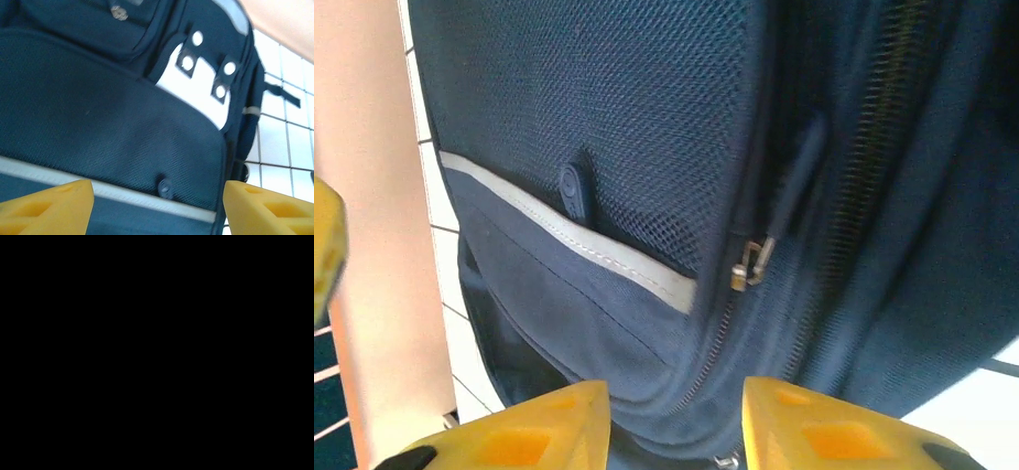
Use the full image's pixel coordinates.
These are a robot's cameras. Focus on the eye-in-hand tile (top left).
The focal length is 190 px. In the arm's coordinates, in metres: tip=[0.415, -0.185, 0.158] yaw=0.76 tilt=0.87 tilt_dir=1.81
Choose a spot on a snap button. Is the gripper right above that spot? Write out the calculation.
Snap button: at (165, 187)
Where the gripper would land: (115, 182)
Error right in the image ≈ 0.045 m
Error up in the image ≈ -0.005 m
Image right, in the arm's axes = (cos(yaw), sin(yaw)) = (cos(0.76), sin(0.76)) = (0.725, 0.689)
Image up, in the arm's axes = (-sin(yaw), cos(yaw)) = (-0.689, 0.725)
Move = error right × image right + error up × image up = 0.045 × (0.725, 0.689) + (-0.005) × (-0.689, 0.725) = (0.036, 0.027) m
New position = tip + move = (0.415, -0.185) + (0.036, 0.027) = (0.451, -0.158) m
Length of the move = √(0.036² + 0.027²) = 0.045 m
Lined up (within 0.02 m)? 0.045 ≥ 0.02, so no
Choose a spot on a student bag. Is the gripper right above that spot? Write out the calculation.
Student bag: at (98, 122)
Where the gripper would land: (115, 182)
Error right in the image ≈ -0.017 m
Error up in the image ≈ 0.045 m
Image right, in the arm's axes = (cos(yaw), sin(yaw)) = (cos(0.76), sin(0.76)) = (0.725, 0.689)
Image up, in the arm's axes = (-sin(yaw), cos(yaw)) = (-0.689, 0.725)
Move = error right × image right + error up × image up = -0.017 × (0.725, 0.689) + 0.045 × (-0.689, 0.725) = (-0.043, 0.021) m
New position = tip + move = (0.415, -0.185) + (-0.043, 0.021) = (0.372, -0.164) m
Length of the move = √((-0.043)² + 0.021²) = 0.048 m
Lined up (within 0.02 m)? 0.048 ≥ 0.02, so no
